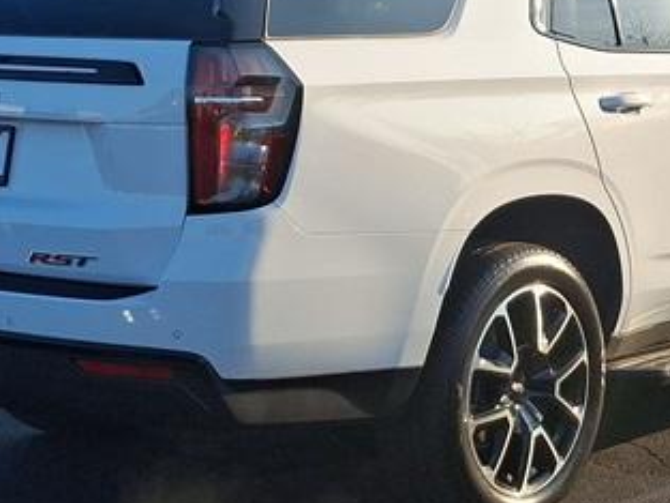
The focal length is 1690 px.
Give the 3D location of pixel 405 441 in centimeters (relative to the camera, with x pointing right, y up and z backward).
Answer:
(19, -52, -458)

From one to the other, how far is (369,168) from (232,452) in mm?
1646

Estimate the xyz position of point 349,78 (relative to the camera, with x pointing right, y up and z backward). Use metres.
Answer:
(0.04, 0.44, -4.27)

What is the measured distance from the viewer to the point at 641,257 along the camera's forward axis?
5126mm

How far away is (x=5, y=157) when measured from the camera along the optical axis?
436cm

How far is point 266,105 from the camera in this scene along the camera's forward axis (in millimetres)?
4113

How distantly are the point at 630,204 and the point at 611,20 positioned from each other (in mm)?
594

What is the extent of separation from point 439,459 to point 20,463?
1.64 metres

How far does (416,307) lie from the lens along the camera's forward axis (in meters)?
4.40

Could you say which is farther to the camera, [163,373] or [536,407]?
[536,407]

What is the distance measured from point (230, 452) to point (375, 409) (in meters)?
1.31

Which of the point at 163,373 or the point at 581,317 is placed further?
the point at 581,317

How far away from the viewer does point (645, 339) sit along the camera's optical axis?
5.33 m

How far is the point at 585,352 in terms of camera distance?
16.2ft

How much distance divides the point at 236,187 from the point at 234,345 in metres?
0.38

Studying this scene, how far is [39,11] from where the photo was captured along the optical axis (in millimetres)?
4425

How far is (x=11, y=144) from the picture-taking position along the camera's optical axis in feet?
14.3

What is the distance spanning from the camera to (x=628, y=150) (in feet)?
16.4

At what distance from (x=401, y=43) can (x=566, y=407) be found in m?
1.22

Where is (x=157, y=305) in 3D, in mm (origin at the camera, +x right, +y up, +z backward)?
(-428, -129, -4098)

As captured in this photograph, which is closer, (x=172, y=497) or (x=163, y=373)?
(x=163, y=373)
